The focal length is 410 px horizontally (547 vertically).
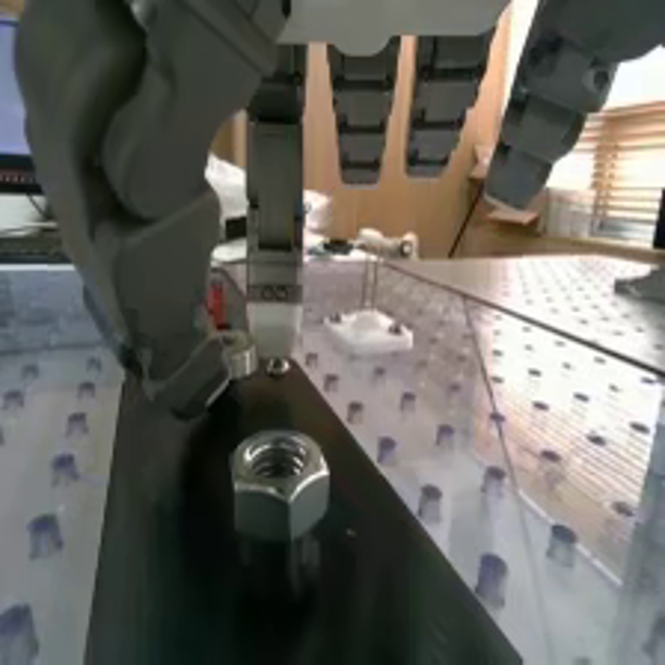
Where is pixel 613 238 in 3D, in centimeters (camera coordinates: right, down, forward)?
(170.5, -42.9, 249.0)

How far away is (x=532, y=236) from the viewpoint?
2.743 meters

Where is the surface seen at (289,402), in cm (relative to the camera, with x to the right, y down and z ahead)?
(-1.7, 1.9, 14.3)

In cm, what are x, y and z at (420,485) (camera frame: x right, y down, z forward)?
(2.5, 3.5, 12.1)

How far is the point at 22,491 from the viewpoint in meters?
0.111

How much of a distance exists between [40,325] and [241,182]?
0.853m

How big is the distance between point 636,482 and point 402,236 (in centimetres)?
292.4

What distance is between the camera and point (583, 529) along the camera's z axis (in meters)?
0.107

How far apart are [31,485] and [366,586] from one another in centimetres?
9.8

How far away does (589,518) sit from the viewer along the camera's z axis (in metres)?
0.111

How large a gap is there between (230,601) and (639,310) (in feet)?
1.225

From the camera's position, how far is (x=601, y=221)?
262.7cm

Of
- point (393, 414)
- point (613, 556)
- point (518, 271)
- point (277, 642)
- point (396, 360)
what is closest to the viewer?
point (277, 642)

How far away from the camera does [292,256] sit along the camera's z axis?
0.133m

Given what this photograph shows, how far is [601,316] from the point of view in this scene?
306mm

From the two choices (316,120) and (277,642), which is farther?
(316,120)

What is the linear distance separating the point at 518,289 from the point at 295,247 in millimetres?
305

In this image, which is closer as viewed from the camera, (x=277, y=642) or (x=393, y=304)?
(x=277, y=642)

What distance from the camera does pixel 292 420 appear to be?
0.434 feet

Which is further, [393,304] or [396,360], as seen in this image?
[393,304]

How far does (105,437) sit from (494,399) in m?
0.149

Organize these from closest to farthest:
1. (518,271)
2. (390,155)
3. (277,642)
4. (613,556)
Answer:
1. (277,642)
2. (613,556)
3. (518,271)
4. (390,155)

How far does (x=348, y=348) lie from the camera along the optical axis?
210 millimetres
